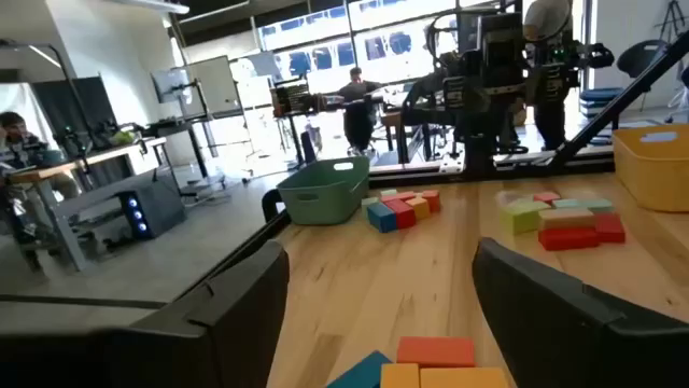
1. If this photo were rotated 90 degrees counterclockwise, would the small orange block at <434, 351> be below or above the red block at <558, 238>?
below
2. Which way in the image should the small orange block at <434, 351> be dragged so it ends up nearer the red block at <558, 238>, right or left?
right
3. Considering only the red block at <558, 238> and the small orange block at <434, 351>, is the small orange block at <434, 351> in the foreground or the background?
the foreground
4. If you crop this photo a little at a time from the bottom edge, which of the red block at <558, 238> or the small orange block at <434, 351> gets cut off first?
the small orange block
